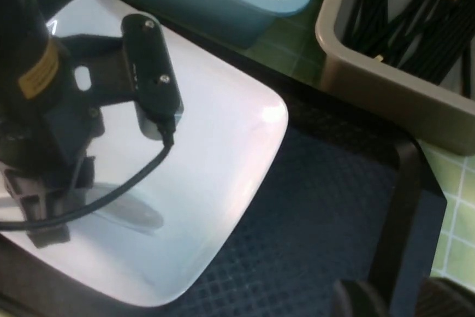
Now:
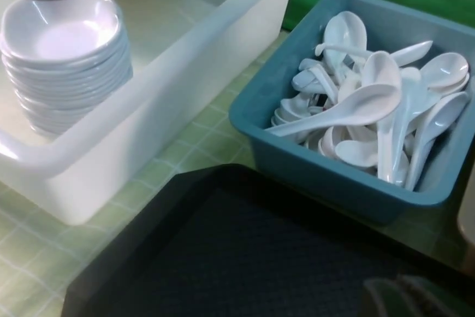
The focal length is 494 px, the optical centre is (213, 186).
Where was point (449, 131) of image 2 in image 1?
out of view
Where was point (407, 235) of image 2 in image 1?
[269, 57]
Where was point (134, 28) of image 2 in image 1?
out of view
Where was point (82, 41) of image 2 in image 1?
out of view
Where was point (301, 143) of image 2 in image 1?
out of view
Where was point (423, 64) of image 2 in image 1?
out of view
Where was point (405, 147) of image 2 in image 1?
out of view
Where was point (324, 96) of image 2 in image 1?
out of view
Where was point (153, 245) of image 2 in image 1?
out of view
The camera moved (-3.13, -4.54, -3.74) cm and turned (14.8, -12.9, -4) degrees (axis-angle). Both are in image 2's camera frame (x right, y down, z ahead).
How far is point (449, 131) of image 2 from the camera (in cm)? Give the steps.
In image 1: out of view, so can't triangulate
Estimated depth ≈ 54.5 cm
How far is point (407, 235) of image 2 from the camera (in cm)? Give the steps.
In image 1: (269, 57)
Lens distortion: small
With the camera's turn undone = (269, 57) rotated by (-14.8, 12.9, 4) degrees = (388, 193)
Shift in y = 193 - 235 = -42 px
Pixels from centre = 193 - 186 = 7 px
Depth = (focal length × move down - pixels from centre × move ahead) / shift = (494 × (-4.54) - 7 × (-3.74)) / (-42) = (-2242.76 - (-26.18)) / (-42) = -2216.58 / (-42) = 52.8 cm
